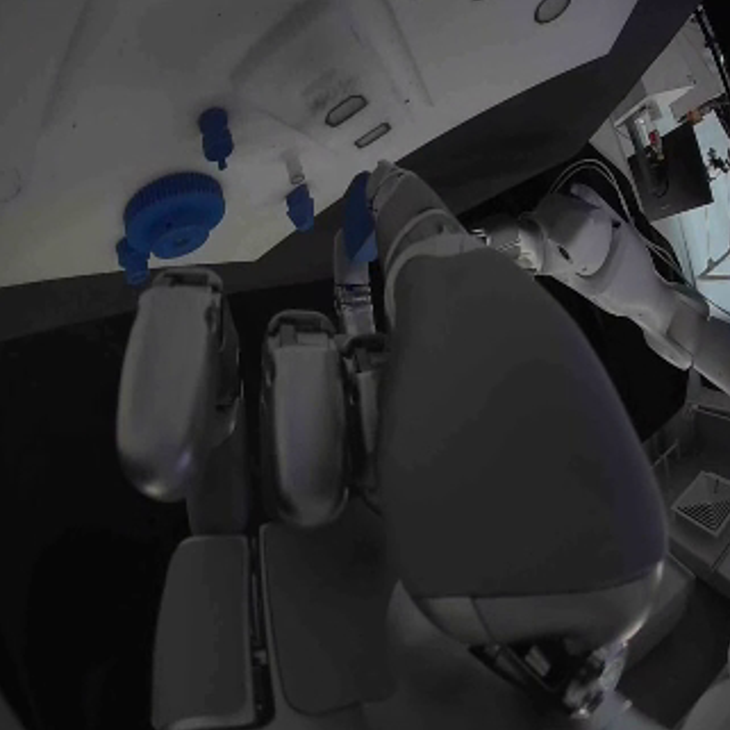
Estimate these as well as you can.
<question>quick q: the spot at x=237, y=32 farther from cam than the spot at x=296, y=173? Answer yes or no.</question>
<answer>no</answer>
<question>If I'm looking through this camera, how far away is the spot at x=419, y=46?</question>
<answer>10.7 centimetres</answer>
<question>How far back from the lens is the spot at x=619, y=30?</question>
<answer>10.9 centimetres</answer>
<question>At what distance from the camera does the spot at x=169, y=73 appear?</question>
<answer>8.1 centimetres</answer>
